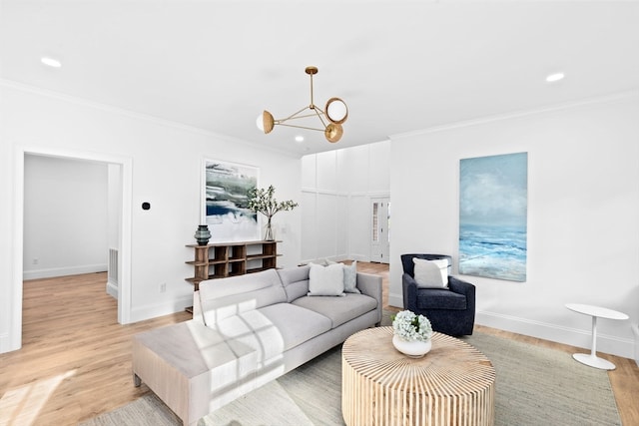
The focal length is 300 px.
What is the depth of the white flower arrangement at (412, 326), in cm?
211.7
